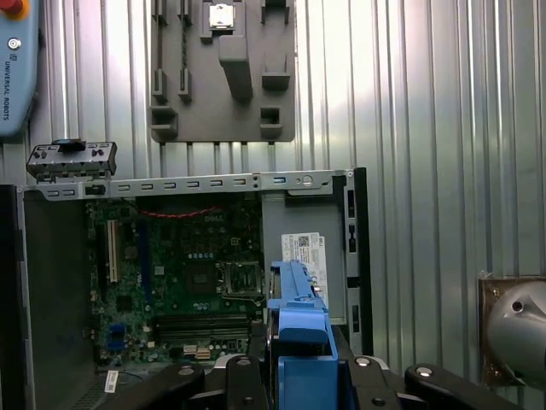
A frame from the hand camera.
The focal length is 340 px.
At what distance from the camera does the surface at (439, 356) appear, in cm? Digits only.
49.7
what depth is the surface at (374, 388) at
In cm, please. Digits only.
9.6
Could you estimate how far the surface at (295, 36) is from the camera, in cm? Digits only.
49.2
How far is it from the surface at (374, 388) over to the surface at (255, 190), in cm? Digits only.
24.1
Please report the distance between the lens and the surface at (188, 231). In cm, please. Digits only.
47.1
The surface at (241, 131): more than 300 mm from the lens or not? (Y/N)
Y.
